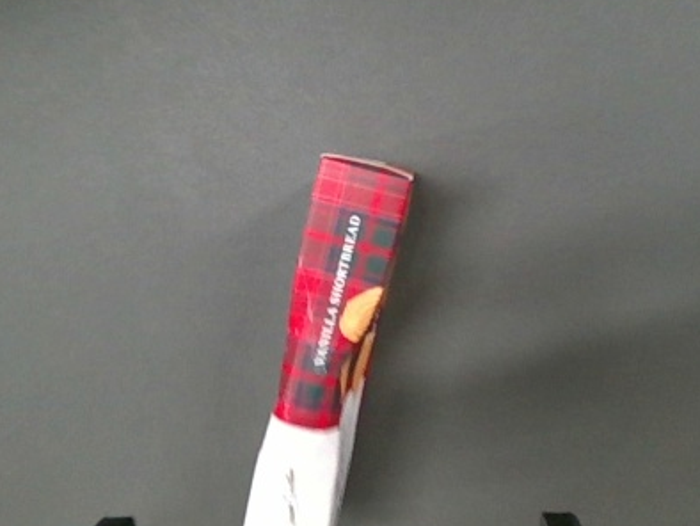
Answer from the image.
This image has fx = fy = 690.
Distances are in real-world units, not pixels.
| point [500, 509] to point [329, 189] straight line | 0.236 m |
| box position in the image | [338, 352] |
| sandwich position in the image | no sandwich visible |
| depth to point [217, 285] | 0.406 m |
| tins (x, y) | not visible |
